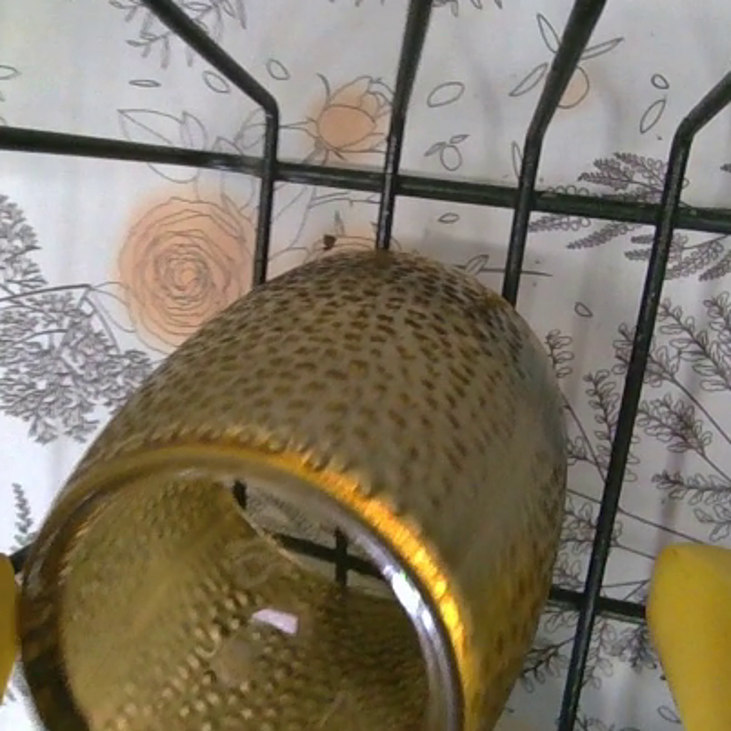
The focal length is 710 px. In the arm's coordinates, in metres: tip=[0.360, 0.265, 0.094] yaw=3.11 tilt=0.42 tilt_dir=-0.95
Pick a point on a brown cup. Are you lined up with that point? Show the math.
Brown cup: pixel (339, 497)
Spot straight below the gripper: (416, 424)
Error right in the picture: about 0.004 m
Error up in the picture: about 0.017 m (measured parallel to the ground, though from here the point appears below the landing spot)
Picture right, in the arm's axes = (cos(yaw), sin(yaw)) = (cos(3.11), sin(3.11)) = (-1.000, 0.032)
Picture up, in the arm's axes = (-sin(yaw), cos(yaw)) = (-0.032, -1.000)
Move = error right * picture right + error up * picture up = 0.004 * (-1.000, 0.032) + 0.017 * (-0.032, -1.000) = (-0.005, -0.017) m
New position = tip + move = (0.360, 0.265) + (-0.005, -0.017) = (0.355, 0.248) m
Distance to move = sqrt((-0.005)^2 + (-0.017)^2) = 0.018 m
Lined up (within 0.02 m)? 0.018 < 0.02, so yes
